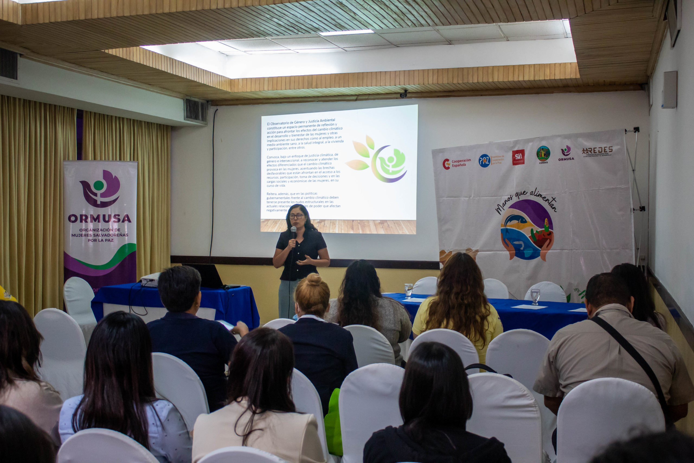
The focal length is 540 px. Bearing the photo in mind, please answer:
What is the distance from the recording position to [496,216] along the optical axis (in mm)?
5266

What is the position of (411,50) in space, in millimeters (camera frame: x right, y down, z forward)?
(714, -1994, 5992)

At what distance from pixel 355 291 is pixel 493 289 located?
6.83 feet

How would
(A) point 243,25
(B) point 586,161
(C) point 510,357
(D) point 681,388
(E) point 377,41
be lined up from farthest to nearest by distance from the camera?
(E) point 377,41 → (B) point 586,161 → (A) point 243,25 → (C) point 510,357 → (D) point 681,388

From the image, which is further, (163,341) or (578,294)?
(578,294)

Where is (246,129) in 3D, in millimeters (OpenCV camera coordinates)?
(-1274, -1293, 6902)

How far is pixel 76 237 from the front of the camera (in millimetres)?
5145

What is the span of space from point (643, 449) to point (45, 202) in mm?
6221

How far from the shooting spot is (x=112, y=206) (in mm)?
5234

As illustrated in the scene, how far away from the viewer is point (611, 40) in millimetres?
4004

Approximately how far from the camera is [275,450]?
1.46m

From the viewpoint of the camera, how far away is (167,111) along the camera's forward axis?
6.50 metres

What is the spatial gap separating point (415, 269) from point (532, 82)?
234cm

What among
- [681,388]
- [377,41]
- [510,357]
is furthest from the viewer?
[377,41]

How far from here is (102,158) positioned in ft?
20.7

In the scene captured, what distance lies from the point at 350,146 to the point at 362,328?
12.8ft

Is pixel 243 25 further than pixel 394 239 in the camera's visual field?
No

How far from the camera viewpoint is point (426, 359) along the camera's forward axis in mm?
1387

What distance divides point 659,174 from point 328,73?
3546mm

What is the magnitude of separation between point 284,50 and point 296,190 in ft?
5.31

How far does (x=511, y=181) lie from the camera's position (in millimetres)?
5199

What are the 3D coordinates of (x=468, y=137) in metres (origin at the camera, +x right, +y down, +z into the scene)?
(1.35, -1.05, 6.04)
